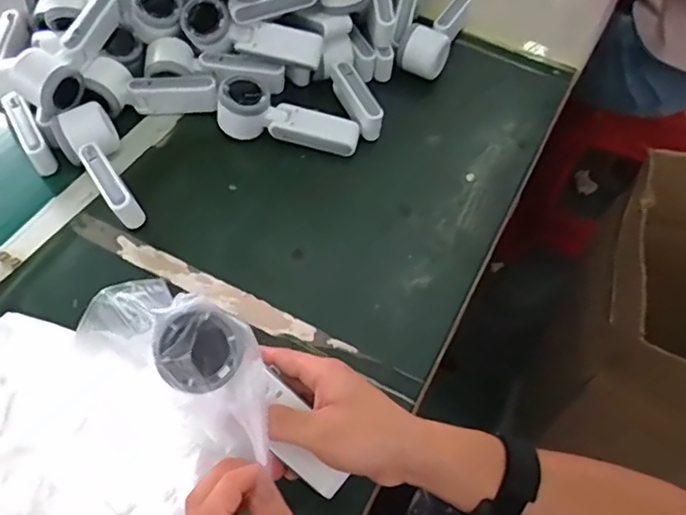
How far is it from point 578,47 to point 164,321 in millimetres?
747

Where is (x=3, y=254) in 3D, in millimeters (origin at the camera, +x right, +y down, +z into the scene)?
(-346, -3, 587)

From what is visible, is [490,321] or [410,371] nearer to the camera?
[410,371]

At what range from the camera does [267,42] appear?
27.45 inches

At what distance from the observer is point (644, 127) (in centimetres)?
111.2

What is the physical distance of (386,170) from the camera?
2.226ft

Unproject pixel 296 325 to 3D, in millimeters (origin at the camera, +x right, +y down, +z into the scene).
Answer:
(-45, 65, 554)

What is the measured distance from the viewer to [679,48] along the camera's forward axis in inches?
41.24

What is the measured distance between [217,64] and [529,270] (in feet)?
3.48

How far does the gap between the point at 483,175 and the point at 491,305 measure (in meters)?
0.96

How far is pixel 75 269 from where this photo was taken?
1.894 feet

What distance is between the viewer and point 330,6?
2.303 ft

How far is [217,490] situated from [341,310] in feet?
0.87

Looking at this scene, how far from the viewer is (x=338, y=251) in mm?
606

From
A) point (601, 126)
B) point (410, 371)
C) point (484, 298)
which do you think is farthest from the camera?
point (484, 298)

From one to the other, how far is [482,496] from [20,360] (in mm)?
370

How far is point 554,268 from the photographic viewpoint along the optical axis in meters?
1.48

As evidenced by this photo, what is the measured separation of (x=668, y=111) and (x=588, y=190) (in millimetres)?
598

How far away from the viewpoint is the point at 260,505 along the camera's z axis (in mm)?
335

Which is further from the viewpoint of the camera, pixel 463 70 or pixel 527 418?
pixel 527 418

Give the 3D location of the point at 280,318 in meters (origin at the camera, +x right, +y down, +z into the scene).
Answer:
(-0.061, 0.059, 0.557)

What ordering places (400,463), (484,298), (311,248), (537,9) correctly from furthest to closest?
1. (484,298)
2. (537,9)
3. (311,248)
4. (400,463)
